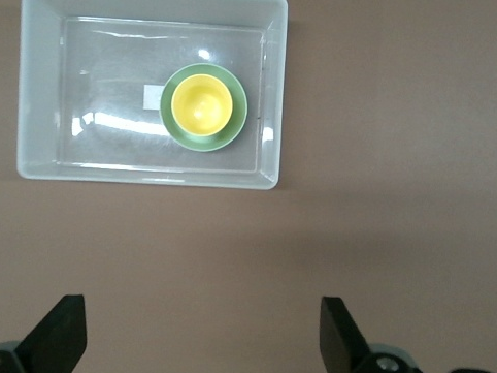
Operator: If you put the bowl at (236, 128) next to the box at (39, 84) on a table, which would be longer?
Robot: box
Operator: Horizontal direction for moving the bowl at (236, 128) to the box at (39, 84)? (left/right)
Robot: left
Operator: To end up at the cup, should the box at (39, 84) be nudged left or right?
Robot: right
